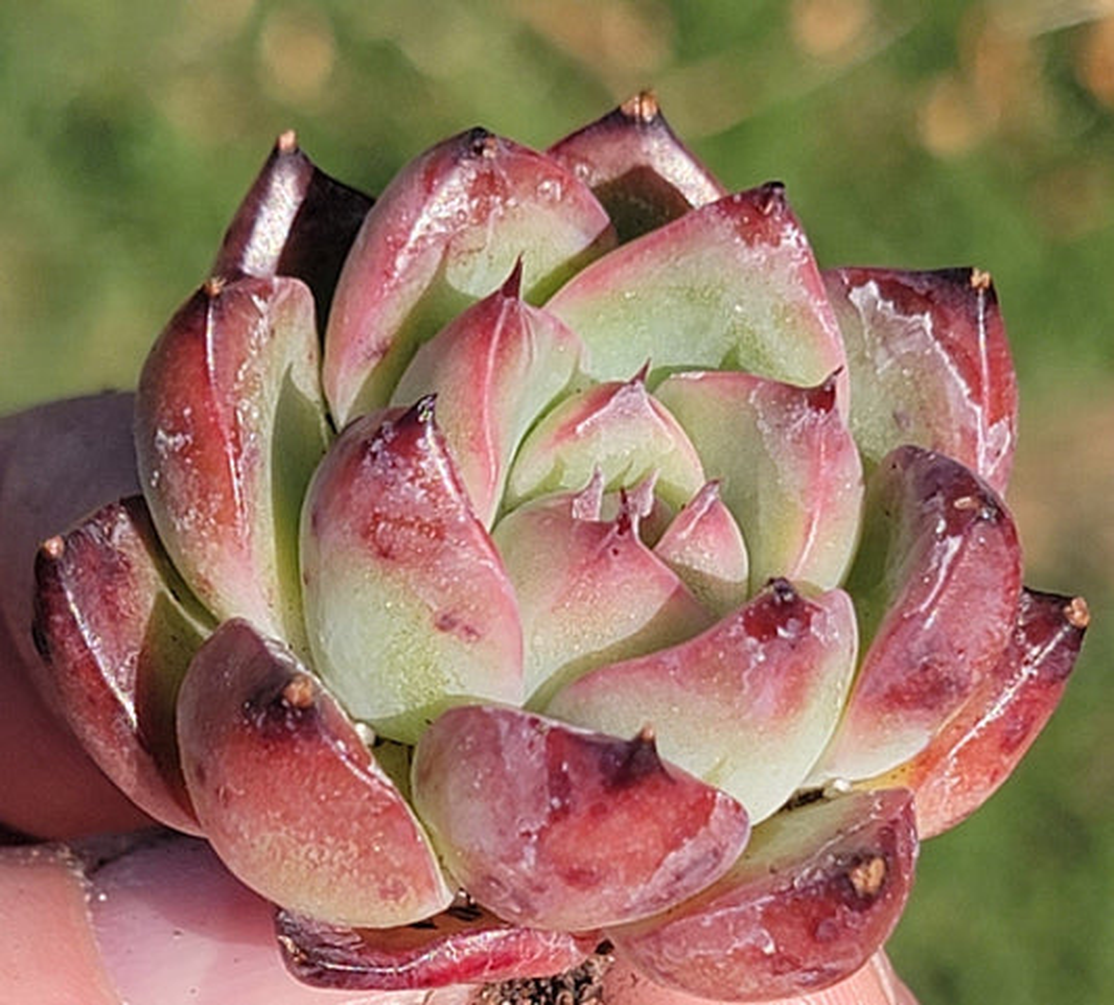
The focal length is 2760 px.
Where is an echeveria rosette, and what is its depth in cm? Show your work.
Position in the image: (563, 573)
Edges: (53, 540), (1081, 615)
Size in the image = sqrt((1081 - 53)^2 + (615 - 540)^2) = 1031 px
Physical size: about 4.5 cm
Depth = focal length * physical size / size in the image = 2760 * 4.5 / 1031 = 12.0 cm
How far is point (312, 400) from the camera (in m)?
0.128
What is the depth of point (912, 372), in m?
0.130
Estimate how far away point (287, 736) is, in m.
0.112
